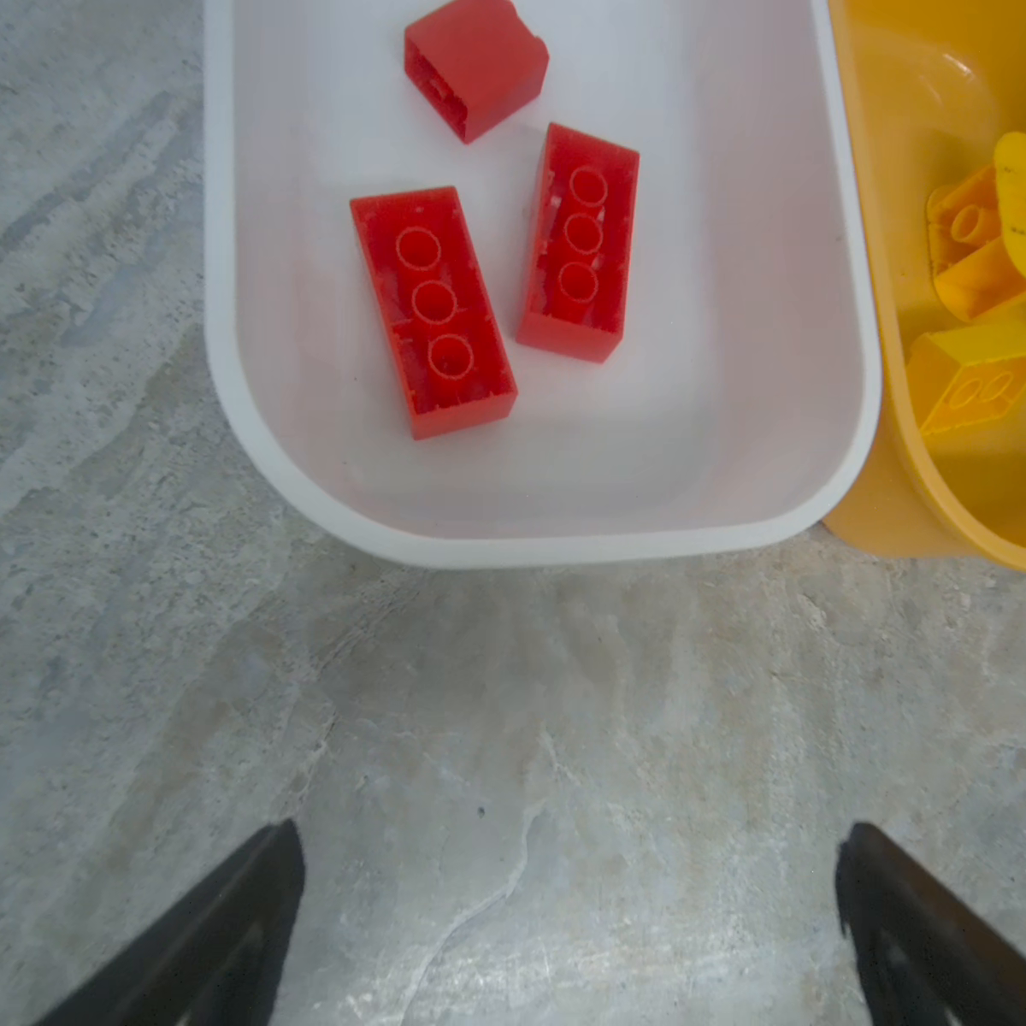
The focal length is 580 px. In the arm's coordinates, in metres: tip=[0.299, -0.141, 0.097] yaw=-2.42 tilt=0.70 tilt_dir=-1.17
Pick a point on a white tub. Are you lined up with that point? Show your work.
White tub: pixel (698, 446)
Spot straight below the gripper: (489, 758)
Gap right in the image ≈ 0.071 m
Gap up in the image ≈ 0.097 m
Image right, in the arm's axes = (cos(yaw), sin(yaw)) = (cos(-2.42), sin(-2.42)) = (-0.751, -0.661)
Image up, in the arm's axes = (-sin(yaw), cos(yaw)) = (0.661, -0.751)
Move = gap right × image right + gap up × image up = 0.071 × (-0.751, -0.661) + 0.097 × (0.661, -0.751) = (0.011, -0.120) m
New position = tip + move = (0.299, -0.141) + (0.011, -0.120) = (0.310, -0.261) m
Length of the move = √(0.011² + (-0.120)²) = 0.121 m
Lined up (within 0.02 m)? 0.121 ≥ 0.02, so no
